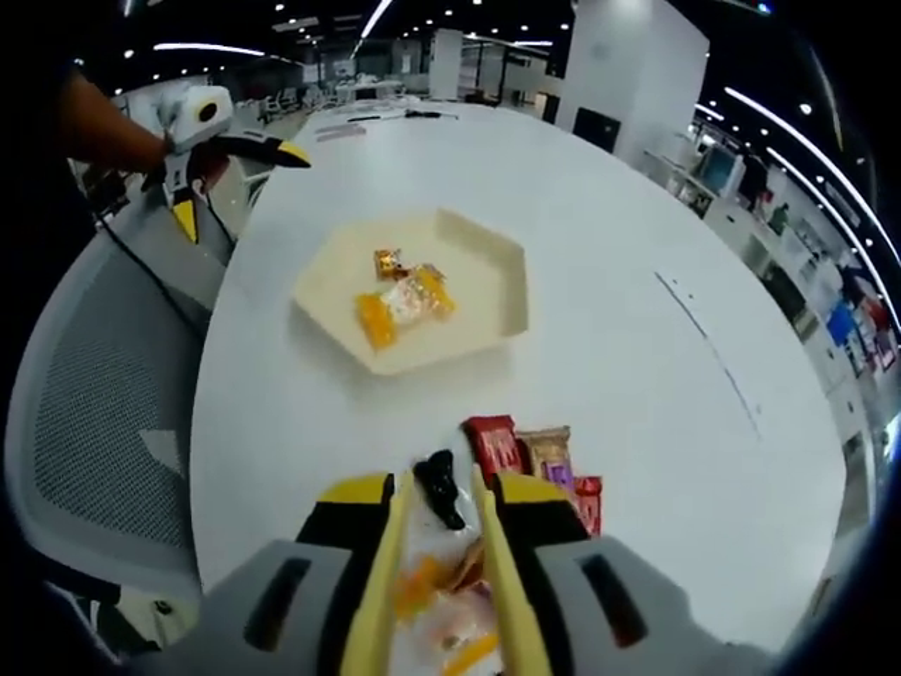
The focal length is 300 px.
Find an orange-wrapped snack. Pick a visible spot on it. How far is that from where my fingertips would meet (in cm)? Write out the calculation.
Where the fingertips would meet: at (469, 466), depth ≈ 12.8 cm
Orange-wrapped snack: at (417, 299), depth ≈ 24.6 cm
Forward = object depth - fingertip depth = 24.6 - 12.8 = 11.8 cm
Right of the fingertips ≈ -3.4 cm
Down from the fingertips ≈ -9.4 cm
Distance = √(forward² + right² + down²) = √(11.8² + (-3.4)² + (-9.4)²) = 15.5 cm
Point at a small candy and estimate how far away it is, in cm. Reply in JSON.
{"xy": [493, 440], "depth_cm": 18.4}
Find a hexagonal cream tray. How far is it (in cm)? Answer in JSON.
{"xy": [483, 264], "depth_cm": 30.3}
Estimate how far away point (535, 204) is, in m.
0.429
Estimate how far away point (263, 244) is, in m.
0.319
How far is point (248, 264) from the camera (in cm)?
29.5
